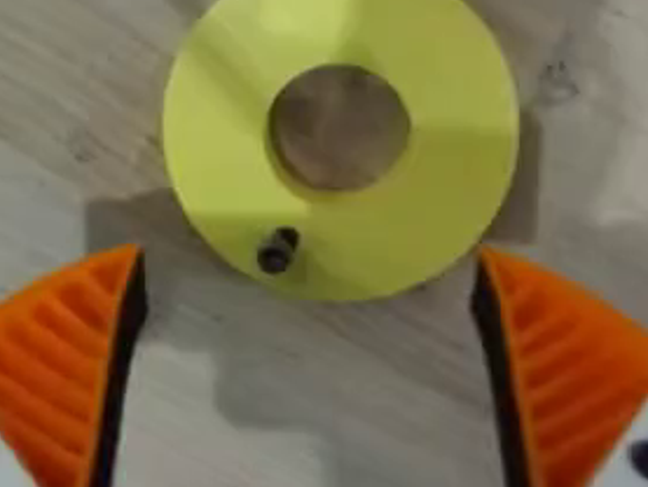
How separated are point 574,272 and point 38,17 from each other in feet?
0.522

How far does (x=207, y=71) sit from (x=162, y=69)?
0.070 ft

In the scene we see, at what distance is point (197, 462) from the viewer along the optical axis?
0.265m

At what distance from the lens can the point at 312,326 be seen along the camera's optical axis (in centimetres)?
24.7

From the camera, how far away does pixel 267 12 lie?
202 mm

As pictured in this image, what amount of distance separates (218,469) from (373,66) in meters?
0.135

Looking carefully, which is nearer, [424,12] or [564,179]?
[424,12]

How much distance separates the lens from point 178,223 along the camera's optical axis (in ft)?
0.780

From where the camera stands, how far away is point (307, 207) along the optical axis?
218mm

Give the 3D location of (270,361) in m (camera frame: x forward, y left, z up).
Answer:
(0.252, 0.016, -0.035)

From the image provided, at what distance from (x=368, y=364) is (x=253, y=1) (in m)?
0.109

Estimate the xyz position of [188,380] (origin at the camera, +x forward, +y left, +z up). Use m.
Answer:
(0.255, 0.041, -0.041)

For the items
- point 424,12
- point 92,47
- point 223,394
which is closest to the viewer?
point 424,12

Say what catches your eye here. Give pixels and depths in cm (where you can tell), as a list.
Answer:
- small dark screw (277, 251): 21.5 cm
- yellow ring (429, 36)

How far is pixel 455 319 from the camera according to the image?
24.4 centimetres

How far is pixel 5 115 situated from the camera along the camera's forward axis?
22.9cm

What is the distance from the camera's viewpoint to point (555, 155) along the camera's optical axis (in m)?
0.227

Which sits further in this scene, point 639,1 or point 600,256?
point 600,256
